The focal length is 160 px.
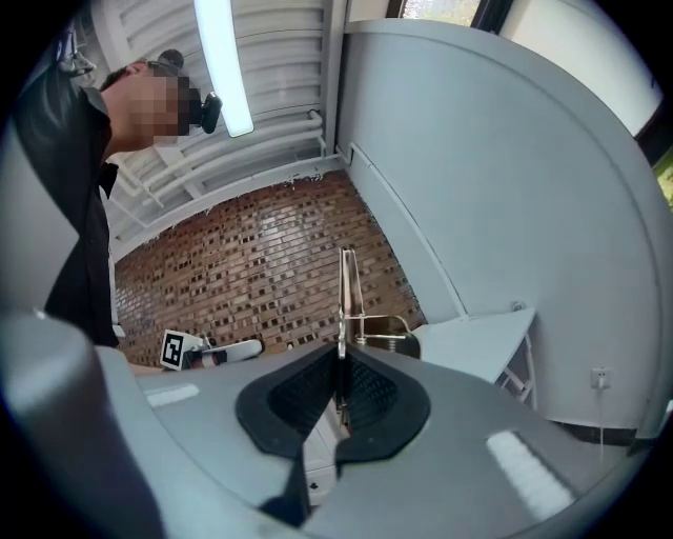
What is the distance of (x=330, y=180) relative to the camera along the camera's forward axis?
153.4 centimetres

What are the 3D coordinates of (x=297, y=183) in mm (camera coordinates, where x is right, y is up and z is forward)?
(-440, 815, 1487)

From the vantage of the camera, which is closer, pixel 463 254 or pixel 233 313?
pixel 463 254

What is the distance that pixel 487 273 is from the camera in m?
0.557

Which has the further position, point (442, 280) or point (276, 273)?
point (276, 273)

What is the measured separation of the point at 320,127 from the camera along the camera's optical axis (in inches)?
50.12

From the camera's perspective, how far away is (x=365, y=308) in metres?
1.109

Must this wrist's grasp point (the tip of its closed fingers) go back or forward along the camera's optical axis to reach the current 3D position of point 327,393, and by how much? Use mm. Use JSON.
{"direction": "back", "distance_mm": 18}

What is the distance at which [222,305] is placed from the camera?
1026mm

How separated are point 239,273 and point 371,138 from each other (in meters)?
1.432

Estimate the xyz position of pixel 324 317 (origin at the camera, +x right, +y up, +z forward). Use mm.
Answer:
(-111, -367, 1069)

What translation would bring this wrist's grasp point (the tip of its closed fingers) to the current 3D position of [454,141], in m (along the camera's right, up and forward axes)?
(0.482, 0.564, 0.374)

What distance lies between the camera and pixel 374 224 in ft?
4.493

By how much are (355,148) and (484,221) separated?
1.172 metres

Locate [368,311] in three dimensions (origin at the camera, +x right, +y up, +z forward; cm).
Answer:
(20.0, -33.4, 110.4)

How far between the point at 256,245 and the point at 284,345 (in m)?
0.806

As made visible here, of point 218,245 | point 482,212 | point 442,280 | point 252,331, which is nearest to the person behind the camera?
point 482,212

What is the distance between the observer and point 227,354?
206 millimetres

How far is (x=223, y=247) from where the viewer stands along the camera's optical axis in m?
1.186

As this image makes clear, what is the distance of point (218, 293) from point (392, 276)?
1.373 metres

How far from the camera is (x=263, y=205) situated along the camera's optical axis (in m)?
1.363

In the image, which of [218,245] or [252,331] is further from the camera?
[218,245]

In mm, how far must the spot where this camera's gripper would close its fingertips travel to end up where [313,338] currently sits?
1026

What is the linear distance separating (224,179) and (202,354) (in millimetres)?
2101

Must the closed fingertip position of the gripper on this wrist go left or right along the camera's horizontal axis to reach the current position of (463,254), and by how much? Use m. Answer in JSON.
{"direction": "right", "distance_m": 0.601}

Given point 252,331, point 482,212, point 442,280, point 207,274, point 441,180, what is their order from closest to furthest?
point 482,212 → point 441,180 → point 442,280 → point 252,331 → point 207,274

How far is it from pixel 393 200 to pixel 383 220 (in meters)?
0.243
